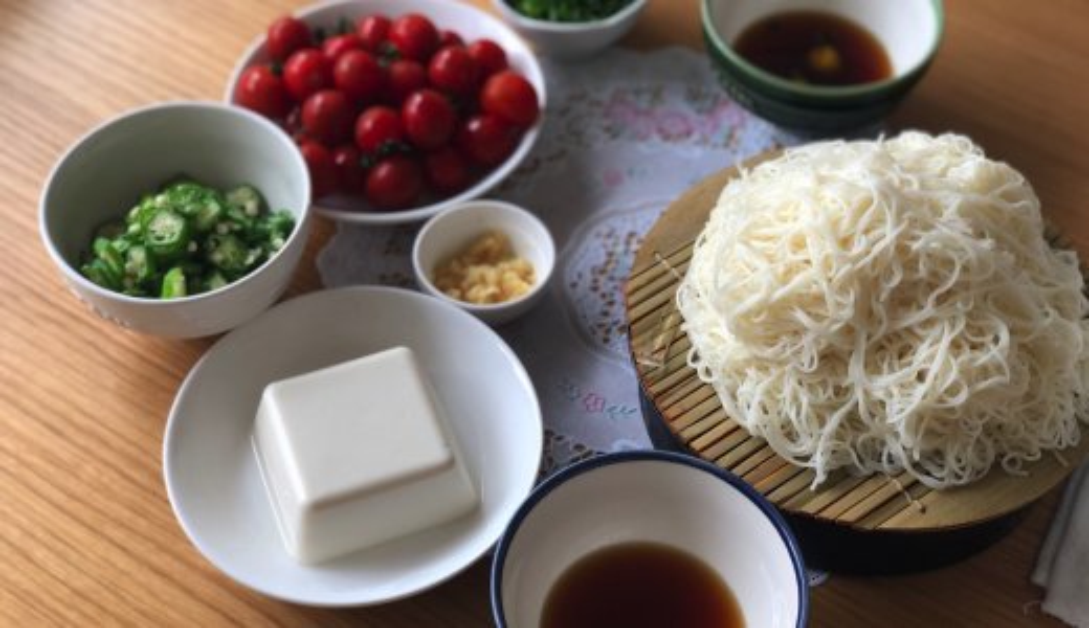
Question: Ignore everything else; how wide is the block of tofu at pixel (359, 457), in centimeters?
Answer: around 8.3 cm

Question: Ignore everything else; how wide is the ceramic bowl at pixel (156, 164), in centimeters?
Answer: around 12.4 cm

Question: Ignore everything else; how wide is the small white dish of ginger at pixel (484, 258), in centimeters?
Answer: around 6.6 cm

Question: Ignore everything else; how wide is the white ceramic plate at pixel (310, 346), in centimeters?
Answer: around 16.3 cm

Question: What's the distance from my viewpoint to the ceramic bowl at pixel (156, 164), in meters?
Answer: around 0.782 m

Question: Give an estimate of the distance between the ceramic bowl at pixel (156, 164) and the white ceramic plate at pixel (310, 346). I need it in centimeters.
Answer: around 11.8 cm

